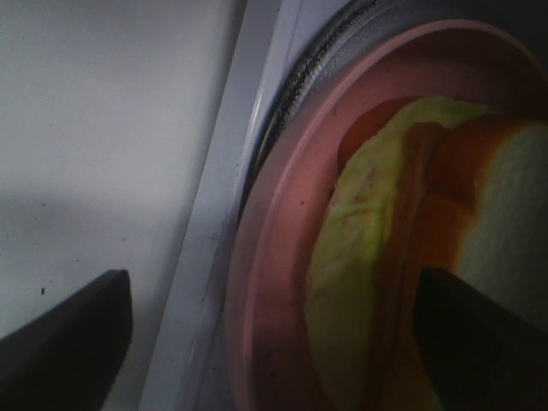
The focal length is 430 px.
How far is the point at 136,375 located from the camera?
0.660ft

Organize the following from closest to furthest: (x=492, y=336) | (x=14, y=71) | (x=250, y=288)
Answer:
(x=492, y=336)
(x=250, y=288)
(x=14, y=71)

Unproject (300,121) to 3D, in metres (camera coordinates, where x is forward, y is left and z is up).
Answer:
(0.145, -0.009, 0.023)

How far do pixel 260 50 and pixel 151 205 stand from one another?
0.277ft

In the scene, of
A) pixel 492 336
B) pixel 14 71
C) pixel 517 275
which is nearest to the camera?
pixel 492 336

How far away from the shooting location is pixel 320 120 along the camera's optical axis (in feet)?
0.44

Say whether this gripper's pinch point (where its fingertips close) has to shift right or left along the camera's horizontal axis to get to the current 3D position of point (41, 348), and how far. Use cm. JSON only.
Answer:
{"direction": "left", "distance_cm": 4.2}

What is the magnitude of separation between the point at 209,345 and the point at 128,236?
2.42 inches

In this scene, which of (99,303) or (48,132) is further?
(48,132)

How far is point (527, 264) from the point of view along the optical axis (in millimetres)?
187

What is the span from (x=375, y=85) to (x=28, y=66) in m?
0.14

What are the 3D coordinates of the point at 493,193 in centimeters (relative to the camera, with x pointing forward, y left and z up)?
(16.4, -8.3, -0.2)

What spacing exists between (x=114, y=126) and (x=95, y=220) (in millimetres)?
41

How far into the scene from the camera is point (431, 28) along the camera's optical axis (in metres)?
0.16

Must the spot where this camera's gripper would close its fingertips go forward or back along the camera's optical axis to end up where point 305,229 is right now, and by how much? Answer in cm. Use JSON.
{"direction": "forward", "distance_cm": 4.9}

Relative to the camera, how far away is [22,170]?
0.17 meters

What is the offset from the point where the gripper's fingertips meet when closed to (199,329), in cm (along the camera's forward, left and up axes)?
(4.0, 2.8, -2.1)

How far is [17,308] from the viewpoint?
170 mm

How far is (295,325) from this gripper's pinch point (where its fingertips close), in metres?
0.06

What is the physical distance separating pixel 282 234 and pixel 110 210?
0.255ft

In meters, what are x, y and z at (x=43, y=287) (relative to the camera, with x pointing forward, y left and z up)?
(0.174, 0.093, -0.040)

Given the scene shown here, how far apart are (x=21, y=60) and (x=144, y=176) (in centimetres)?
6.3

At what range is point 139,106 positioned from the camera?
0.19m

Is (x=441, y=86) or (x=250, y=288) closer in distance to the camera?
(x=250, y=288)

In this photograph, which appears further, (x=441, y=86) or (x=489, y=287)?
(x=441, y=86)

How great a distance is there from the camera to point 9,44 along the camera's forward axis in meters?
0.16

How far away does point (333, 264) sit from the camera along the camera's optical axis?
170mm
